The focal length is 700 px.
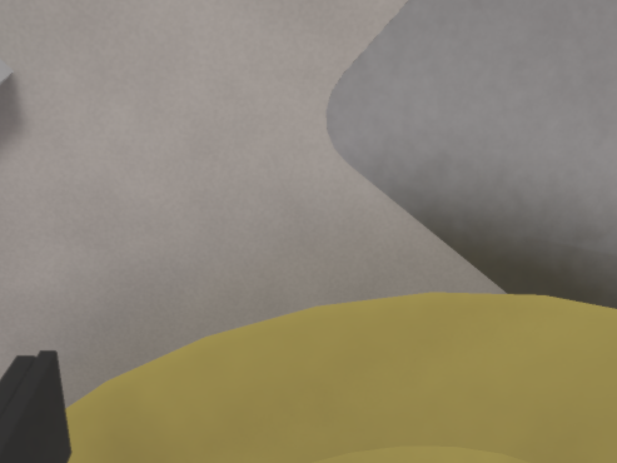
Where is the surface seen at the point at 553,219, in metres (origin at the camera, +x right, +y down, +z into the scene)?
(0.051, -0.003, 0.146)

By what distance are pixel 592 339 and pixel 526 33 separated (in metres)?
0.061

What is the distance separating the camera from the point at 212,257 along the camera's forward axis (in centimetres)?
14.5

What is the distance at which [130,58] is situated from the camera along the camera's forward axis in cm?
12.5

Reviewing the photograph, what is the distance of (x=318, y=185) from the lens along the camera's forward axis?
0.456 ft

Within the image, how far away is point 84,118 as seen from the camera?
12.9 cm

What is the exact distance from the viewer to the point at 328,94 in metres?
0.131

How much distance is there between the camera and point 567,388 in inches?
5.92

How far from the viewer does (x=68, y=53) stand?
124mm

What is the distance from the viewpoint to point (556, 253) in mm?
150

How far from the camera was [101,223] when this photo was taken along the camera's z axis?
0.457 feet

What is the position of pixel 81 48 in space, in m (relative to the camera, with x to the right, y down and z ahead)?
(-0.041, -0.033, 0.123)

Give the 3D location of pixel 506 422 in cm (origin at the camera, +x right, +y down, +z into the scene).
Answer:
(4.5, 4.3, 16.0)

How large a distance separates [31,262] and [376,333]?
0.233 feet
